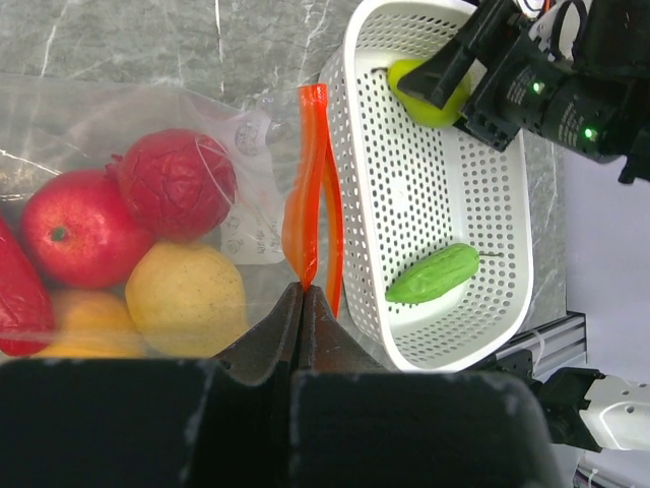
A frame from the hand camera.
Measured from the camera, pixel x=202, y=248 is 27cm away.
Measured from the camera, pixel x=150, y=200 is 25cm away.
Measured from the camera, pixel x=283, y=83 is 38cm away.
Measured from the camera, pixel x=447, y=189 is 50cm away.
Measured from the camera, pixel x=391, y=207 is 45cm away.
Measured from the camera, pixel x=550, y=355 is 66cm away.
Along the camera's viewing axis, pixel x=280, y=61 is 38cm out.
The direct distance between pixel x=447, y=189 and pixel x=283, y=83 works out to 24cm.
